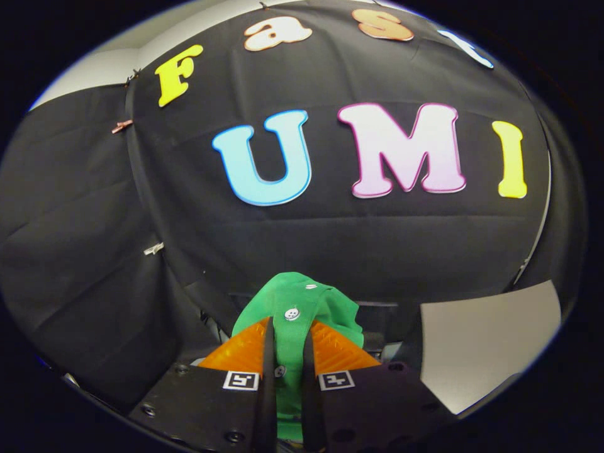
Along the viewing direction, how far away is pixel x=287, y=165?
Roughly 591 mm

Which of these two is further from the camera: pixel x=418, y=190, the green buttoned garment at x=296, y=302?
Pixel x=418, y=190

Checking: how far is the booth wall at x=323, y=240 from my camera right now?
Roughly 667 mm

For this image, is pixel x=371, y=218 less than 1000 mm away from the camera? Answer yes or no.
Yes

Please report the distance between the lens and pixel x=143, y=167.
Roughly 734 mm

Quick one: depth of pixel x=185, y=100?
Roughly 556 mm

Camera-to-pixel x=419, y=125 range?
Roughly 436 mm

